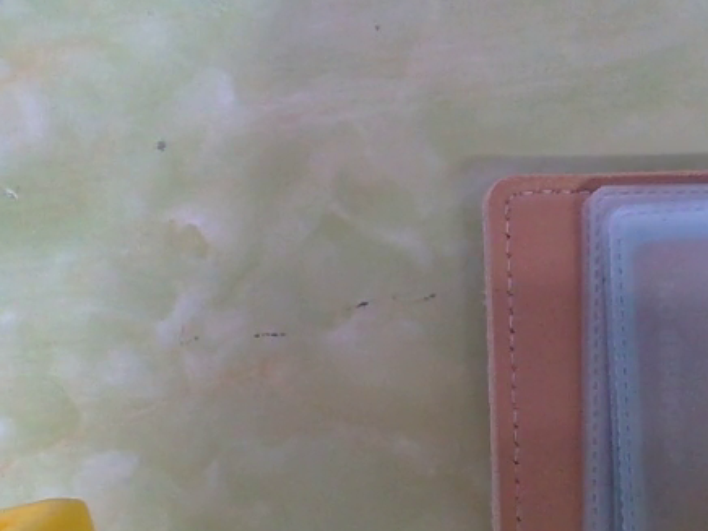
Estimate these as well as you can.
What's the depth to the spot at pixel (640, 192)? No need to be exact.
Roughly 10cm.
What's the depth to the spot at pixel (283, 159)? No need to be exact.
Roughly 12cm.
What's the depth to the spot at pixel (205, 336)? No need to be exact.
Roughly 11cm.
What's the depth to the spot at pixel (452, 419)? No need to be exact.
Roughly 11cm.
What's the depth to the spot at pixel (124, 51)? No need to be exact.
Roughly 12cm.
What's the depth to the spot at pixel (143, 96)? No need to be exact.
Roughly 12cm.
